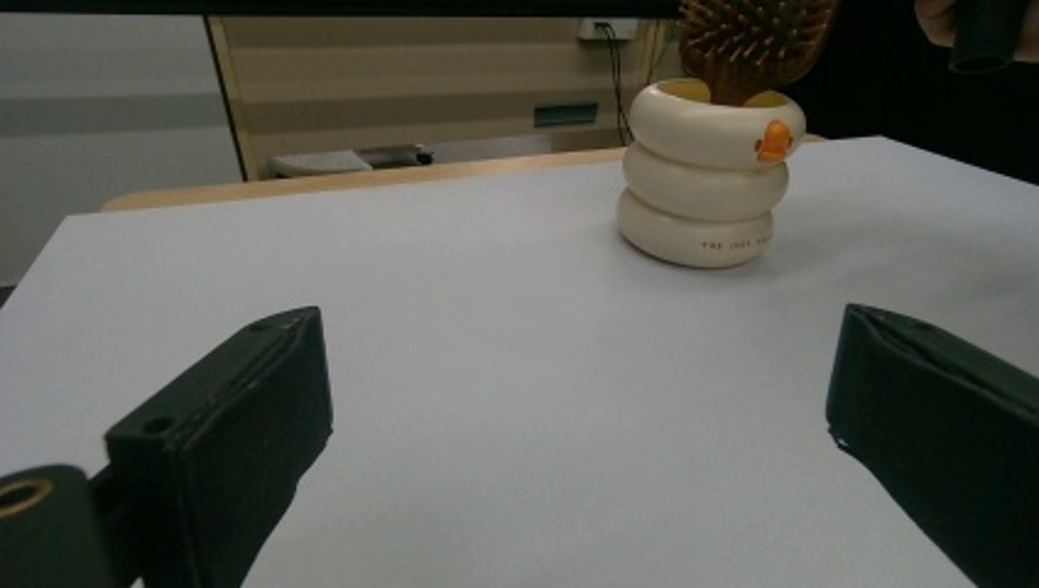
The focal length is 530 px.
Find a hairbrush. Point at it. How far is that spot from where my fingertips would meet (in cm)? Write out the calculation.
Where the fingertips would meet: pixel (568, 324), depth ≈ 11.2 cm
Hairbrush: pixel (751, 42), depth ≈ 29.9 cm
Ahead = object depth - fingertip depth = 29.9 - 11.2 = 18.7 cm
Right of the fingertips ≈ 12.2 cm
Down from the fingertips ≈ -14.9 cm
Straight-line distance = sqrt(ahead^2 + right^2 + down^2) = sqrt(18.7^2 + 12.2^2 + (-14.9)^2) = 26.8 cm
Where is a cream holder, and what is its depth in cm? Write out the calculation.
Position in the image: (709, 153)
Edges: (623, 161), (785, 187)
Apparent size = sqrt((785 - 623)^2 + (187 - 161)^2) = 164 px
True size ≈ 9.6 cm
Depth = focal length * true size / apparent size = 530 * 9.6 / 164 = 31.0 cm
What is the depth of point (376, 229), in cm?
36.3
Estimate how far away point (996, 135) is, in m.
0.88
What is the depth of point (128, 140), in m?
1.17
